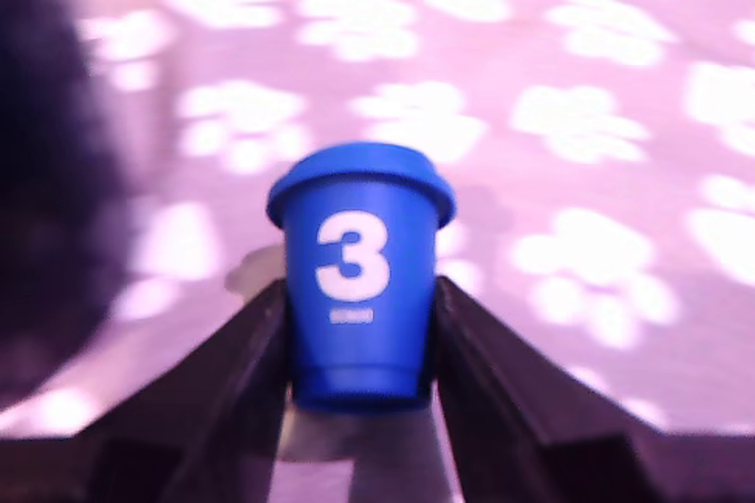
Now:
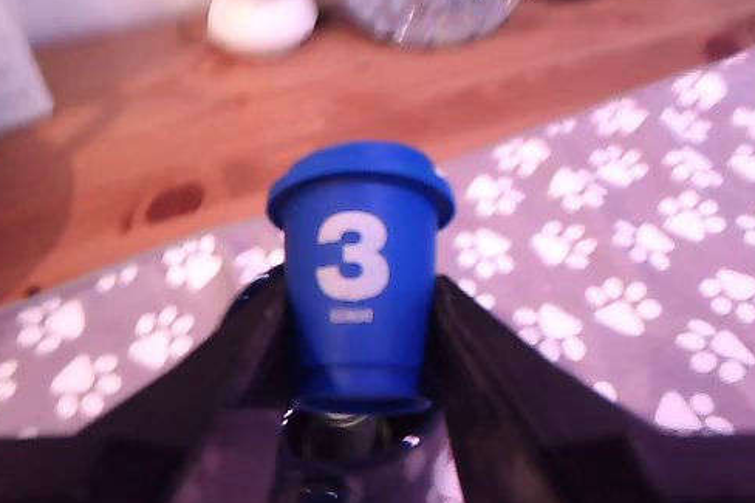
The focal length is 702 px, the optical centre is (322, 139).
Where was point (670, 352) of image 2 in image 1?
[541, 36]
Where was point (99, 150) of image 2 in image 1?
out of view
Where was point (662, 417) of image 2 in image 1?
[528, 120]
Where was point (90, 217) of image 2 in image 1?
out of view
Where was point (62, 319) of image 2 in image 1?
out of view
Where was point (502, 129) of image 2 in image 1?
out of view
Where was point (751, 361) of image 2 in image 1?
[661, 40]
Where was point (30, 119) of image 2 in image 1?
out of view
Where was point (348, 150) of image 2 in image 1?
moved
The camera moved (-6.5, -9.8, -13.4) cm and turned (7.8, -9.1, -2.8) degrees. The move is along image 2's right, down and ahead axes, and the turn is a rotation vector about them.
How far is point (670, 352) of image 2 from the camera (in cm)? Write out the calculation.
Same point in image 1: (541, 36)
Lens distortion: small
Without the rotation = (541, 36) rotated by (-7.8, 9.1, 2.8) degrees = (671, 143)
Disparity in y = 143 − 352 = -209 px
Pixels from centre = 143 − 139 = 4 px
Depth = (focal length × move down − pixels from centre × move ahead) ÷ disparity = (702 × (-9.8) − 4 × (-13.4)) ÷ (-209) = (-6879.6 − (-53.6)) ÷ (-209) = -6826 ÷ (-209) = 32.7 cm
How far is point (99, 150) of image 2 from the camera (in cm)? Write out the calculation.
Same point in image 1: out of view, so can't triangulate
Depth by eye ≈ 45.6 cm
